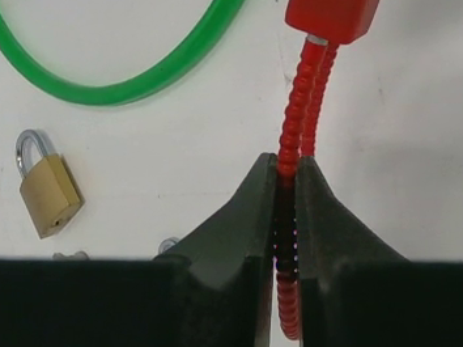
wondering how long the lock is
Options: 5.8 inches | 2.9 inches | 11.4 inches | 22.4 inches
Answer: 2.9 inches
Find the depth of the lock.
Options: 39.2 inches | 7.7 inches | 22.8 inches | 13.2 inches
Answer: 13.2 inches
